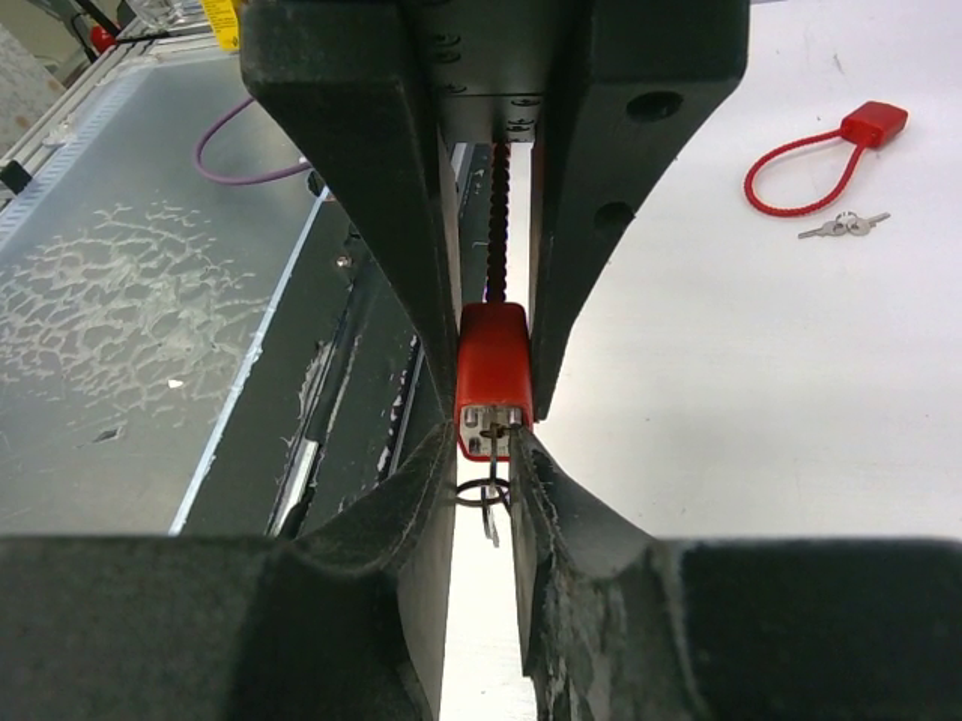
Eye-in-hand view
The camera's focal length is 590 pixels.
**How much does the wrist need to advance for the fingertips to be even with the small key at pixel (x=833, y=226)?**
259 millimeters

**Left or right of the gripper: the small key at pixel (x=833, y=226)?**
Right

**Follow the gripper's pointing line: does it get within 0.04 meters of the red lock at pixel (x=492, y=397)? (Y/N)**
Y

